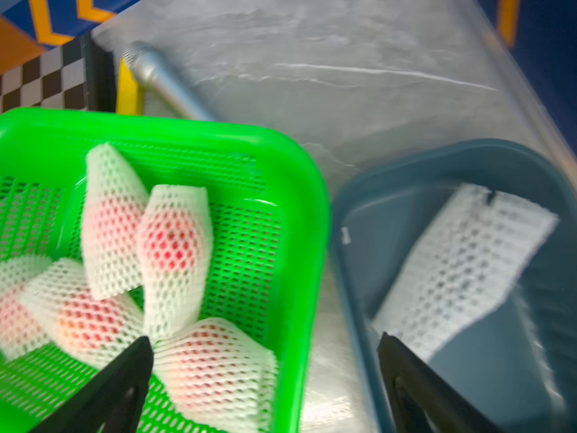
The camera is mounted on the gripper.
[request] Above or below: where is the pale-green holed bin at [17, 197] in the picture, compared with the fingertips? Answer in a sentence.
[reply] In the picture, the pale-green holed bin at [17, 197] is above the fingertips.
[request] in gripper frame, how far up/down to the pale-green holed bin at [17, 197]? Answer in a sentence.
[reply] Move the gripper 1.1 in down.
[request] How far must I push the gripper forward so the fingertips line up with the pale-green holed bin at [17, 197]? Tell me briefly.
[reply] About 7.8 in, forward only.
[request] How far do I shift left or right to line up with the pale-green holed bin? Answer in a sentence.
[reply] My estimate is 11.7 in left.
